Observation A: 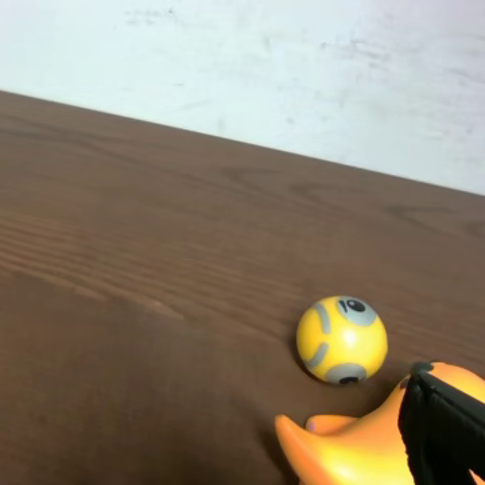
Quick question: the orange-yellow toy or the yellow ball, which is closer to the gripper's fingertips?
the orange-yellow toy
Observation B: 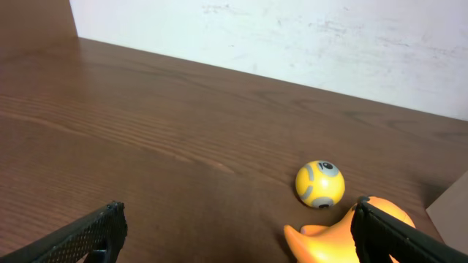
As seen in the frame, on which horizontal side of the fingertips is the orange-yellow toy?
right
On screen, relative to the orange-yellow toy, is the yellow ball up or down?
up
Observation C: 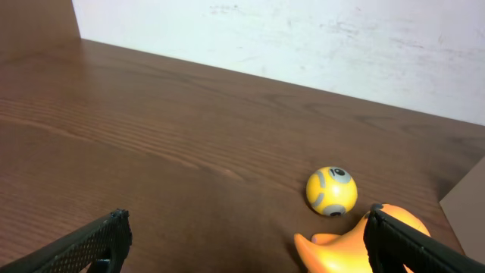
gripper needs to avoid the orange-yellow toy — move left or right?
left
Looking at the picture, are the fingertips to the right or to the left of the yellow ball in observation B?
left
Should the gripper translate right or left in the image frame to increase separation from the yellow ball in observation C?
left
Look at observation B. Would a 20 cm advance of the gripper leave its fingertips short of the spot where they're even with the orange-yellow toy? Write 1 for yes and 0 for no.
0
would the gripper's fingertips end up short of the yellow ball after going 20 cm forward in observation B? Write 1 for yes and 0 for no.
0
